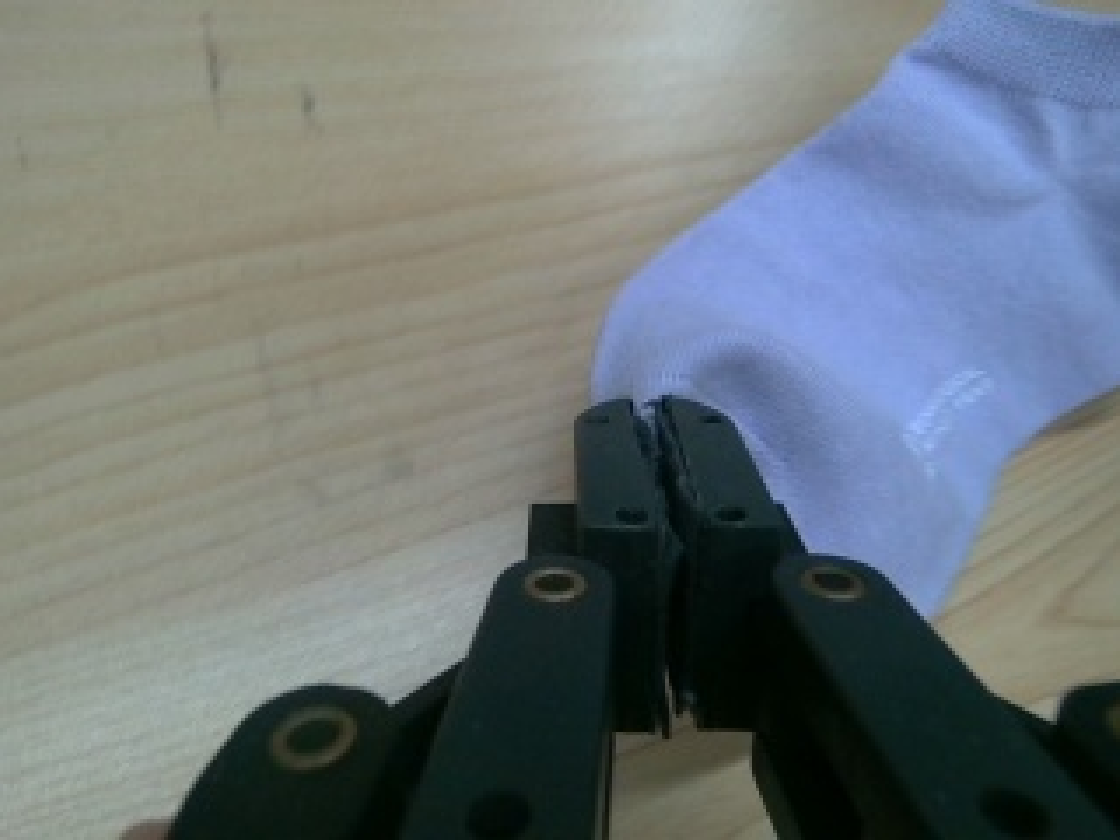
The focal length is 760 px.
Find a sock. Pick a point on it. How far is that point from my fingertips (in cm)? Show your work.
Where the fingertips would meet: pixel (635, 433), depth ≈ 11.2 cm
Sock: pixel (960, 267), depth ≈ 16.3 cm
Forward = object depth - fingertip depth = 16.3 - 11.2 = 5.1 cm
Right of the fingertips ≈ 7.5 cm
Down from the fingertips ≈ -3.5 cm
Total distance = √(forward² + right² + down²) = √(5.1² + 7.5² + (-3.5)²) = 9.7 cm
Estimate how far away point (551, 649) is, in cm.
6.4
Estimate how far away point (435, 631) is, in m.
0.134
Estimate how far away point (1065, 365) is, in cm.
16.8
